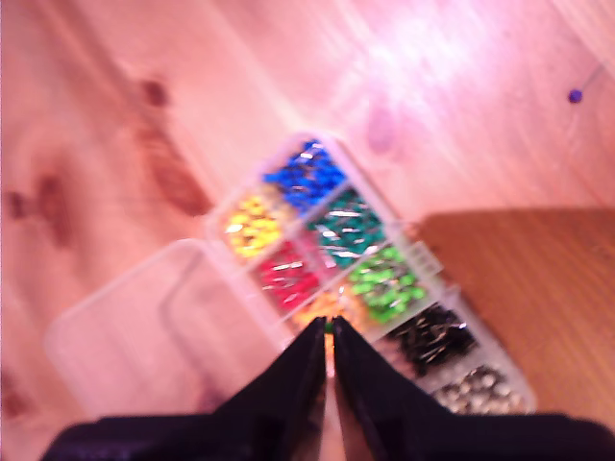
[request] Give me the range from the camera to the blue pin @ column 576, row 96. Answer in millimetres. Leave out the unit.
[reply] 132
